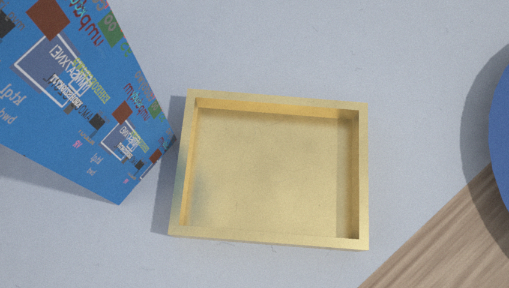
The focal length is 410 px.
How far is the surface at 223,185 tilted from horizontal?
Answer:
roughly 0°
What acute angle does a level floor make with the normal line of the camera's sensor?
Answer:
roughly 73°
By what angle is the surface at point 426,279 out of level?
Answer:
roughly 0°
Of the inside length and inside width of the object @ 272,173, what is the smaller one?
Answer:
roughly 3.5 inches
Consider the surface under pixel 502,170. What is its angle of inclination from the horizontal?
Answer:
roughly 17°
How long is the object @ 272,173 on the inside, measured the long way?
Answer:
roughly 4.6 inches
